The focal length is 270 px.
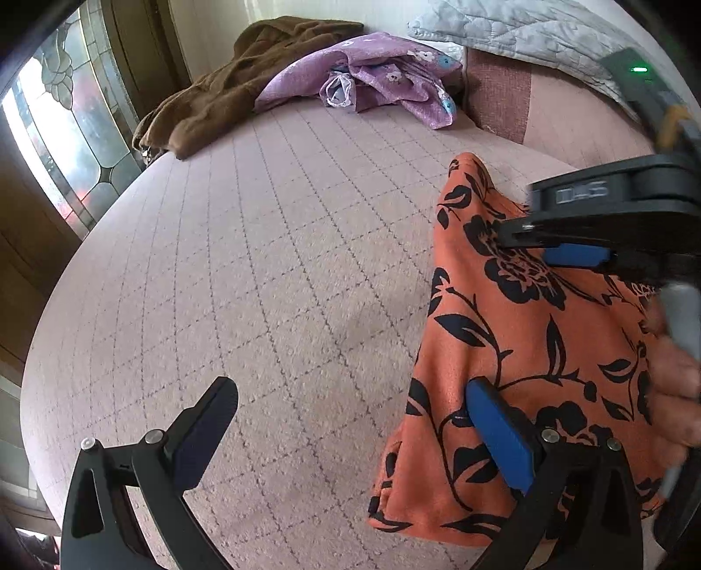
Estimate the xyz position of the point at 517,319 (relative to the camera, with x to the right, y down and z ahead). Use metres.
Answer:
(0.078, 0.009, 0.107)

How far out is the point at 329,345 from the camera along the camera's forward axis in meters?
0.141

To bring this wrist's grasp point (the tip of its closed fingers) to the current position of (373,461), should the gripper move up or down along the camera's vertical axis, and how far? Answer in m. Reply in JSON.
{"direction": "down", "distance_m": 0.040}

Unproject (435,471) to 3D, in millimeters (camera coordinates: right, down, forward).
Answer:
(32, 64, 81)

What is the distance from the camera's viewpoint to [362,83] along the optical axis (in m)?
0.255

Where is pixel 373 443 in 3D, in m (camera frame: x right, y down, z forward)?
(0.011, 0.068, 0.112)

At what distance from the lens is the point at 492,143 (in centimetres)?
27.7

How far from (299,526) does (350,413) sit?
0.213 ft

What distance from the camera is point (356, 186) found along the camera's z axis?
0.702 ft

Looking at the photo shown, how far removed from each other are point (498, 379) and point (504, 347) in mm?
15

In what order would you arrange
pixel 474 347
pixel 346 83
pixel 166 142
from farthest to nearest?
pixel 166 142 > pixel 346 83 > pixel 474 347

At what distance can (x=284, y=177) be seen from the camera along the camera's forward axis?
0.230 metres

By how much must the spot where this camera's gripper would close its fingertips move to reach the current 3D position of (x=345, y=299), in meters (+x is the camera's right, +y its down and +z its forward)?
(-0.003, -0.035, 0.025)

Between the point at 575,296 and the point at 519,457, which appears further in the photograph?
the point at 575,296

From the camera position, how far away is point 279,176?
0.233 meters

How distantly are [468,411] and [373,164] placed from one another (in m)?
0.225

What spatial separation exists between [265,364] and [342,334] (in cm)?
4.5

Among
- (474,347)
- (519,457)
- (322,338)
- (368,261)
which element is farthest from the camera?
(368,261)

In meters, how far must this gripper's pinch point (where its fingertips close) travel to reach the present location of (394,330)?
0.033

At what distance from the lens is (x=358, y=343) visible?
0.141 meters

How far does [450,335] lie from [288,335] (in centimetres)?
8.6

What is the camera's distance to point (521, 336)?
0.339 ft

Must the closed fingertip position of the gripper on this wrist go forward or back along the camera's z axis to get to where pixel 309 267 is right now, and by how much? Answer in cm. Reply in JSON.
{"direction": "forward", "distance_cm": 4.0}

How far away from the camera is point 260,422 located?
0.120 m

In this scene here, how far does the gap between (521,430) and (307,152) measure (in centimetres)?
29.2

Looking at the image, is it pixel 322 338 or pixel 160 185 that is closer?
pixel 322 338
